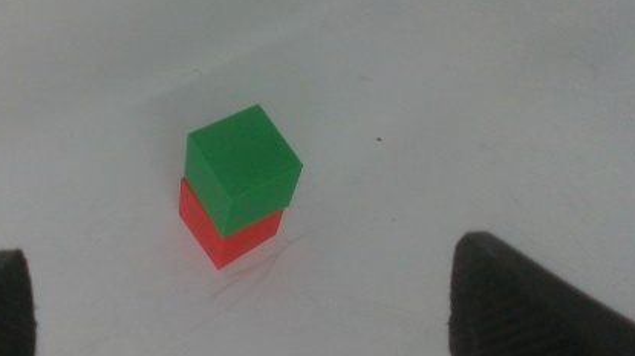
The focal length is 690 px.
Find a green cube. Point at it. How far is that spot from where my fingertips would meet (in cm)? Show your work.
Where the fingertips would meet: at (248, 299), depth ≈ 11.9 cm
Green cube: at (242, 159), depth ≈ 39.1 cm
Forward = object depth − fingertip depth = 39.1 − 11.9 = 27.2 cm
Right of the fingertips ≈ 0.5 cm
Down from the fingertips ≈ -0.8 cm
Distance = √(forward² + right² + down²) = √(27.2² + 0.5² + (-0.8)²) = 27.2 cm
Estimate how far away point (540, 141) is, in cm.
55.5
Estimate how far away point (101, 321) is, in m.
0.45
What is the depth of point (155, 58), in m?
0.60
